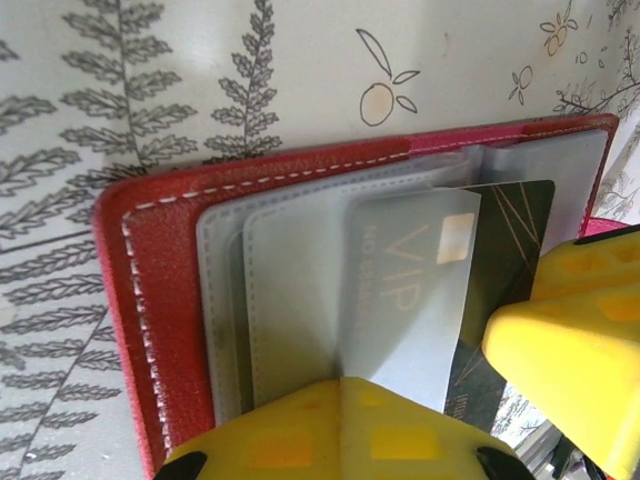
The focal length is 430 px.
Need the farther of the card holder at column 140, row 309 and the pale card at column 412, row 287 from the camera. The pale card is more distant.
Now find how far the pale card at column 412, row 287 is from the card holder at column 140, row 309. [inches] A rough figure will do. About 2 inches apart.
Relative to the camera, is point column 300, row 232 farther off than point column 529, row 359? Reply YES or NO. NO
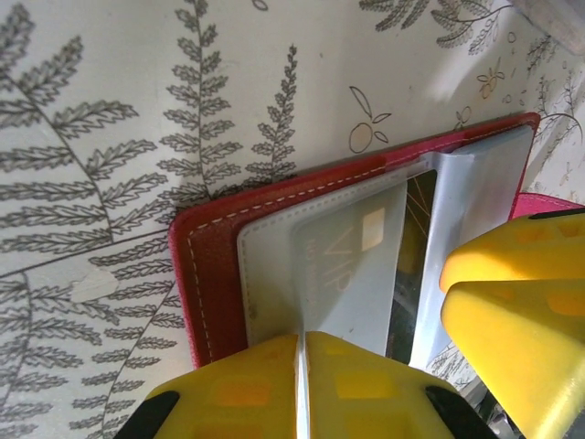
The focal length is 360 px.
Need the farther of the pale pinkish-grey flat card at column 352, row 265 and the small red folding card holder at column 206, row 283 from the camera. The pale pinkish-grey flat card is more distant.
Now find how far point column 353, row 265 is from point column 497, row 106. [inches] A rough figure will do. About 3 inches apart.
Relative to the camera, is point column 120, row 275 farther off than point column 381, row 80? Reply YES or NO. NO
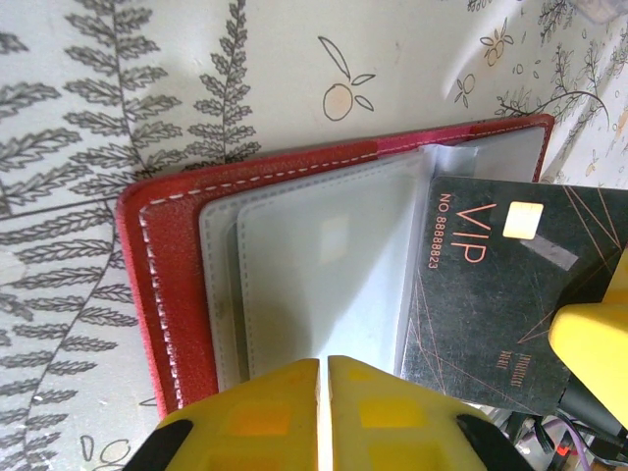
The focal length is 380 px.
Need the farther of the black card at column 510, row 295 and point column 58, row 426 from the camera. The black card at column 510, row 295 is more distant.
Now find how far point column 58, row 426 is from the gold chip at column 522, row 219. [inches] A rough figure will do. About 5 inches apart.
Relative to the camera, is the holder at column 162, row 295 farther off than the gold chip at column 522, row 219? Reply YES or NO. NO
